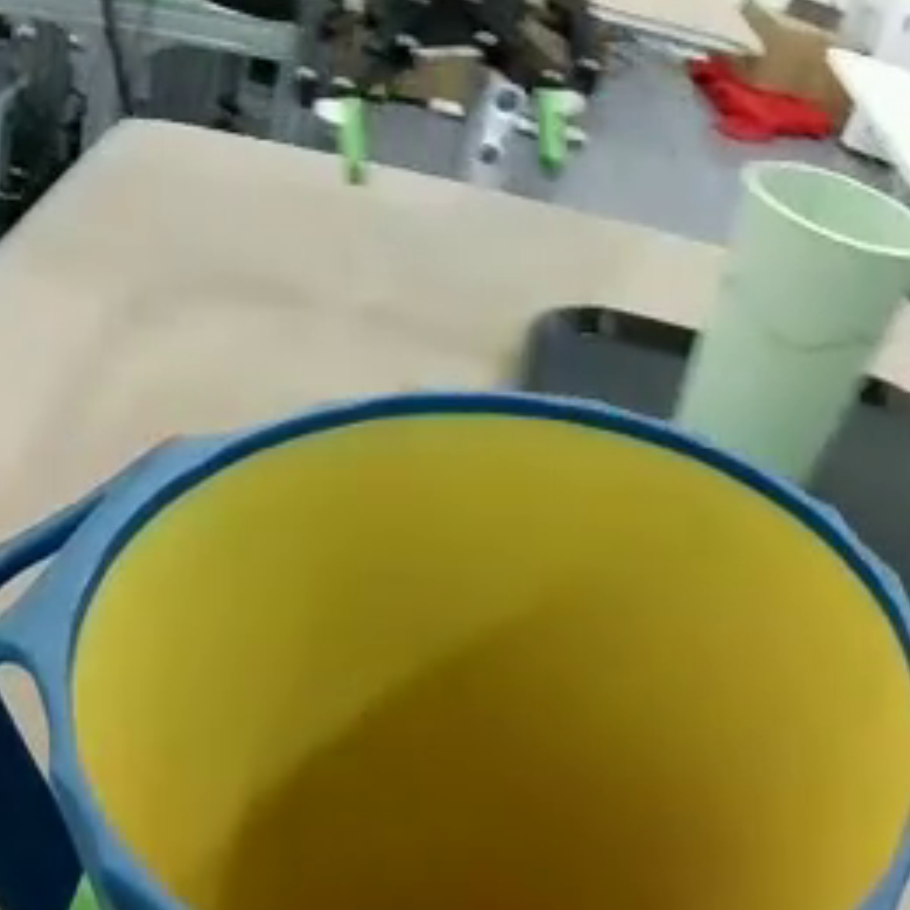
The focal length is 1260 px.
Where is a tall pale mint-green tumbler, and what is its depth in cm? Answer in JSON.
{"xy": [824, 264], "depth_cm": 49.8}
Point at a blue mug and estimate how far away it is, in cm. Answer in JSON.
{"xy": [488, 789], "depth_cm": 15.0}
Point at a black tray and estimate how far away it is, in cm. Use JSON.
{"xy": [894, 474], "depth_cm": 67.3}
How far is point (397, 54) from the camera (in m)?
0.587
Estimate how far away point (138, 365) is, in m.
0.597
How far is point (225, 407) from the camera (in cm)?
58.5
